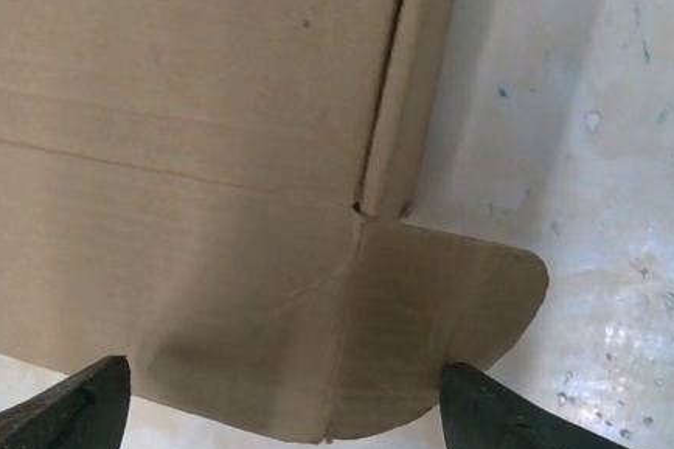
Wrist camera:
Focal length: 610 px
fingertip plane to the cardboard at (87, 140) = 0.047m.
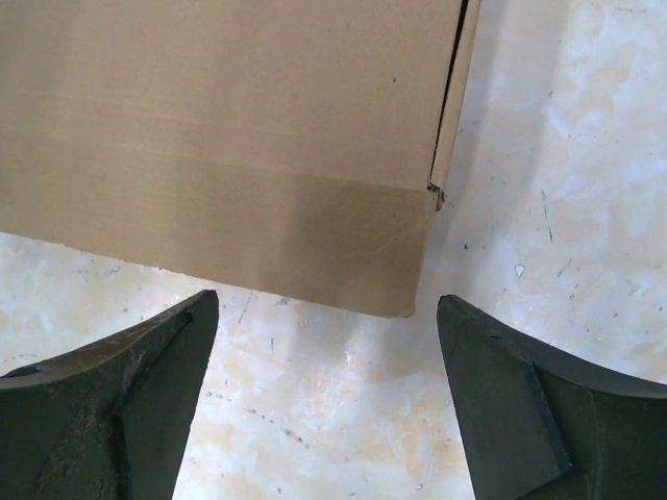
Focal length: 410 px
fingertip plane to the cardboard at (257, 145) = 0.050m.
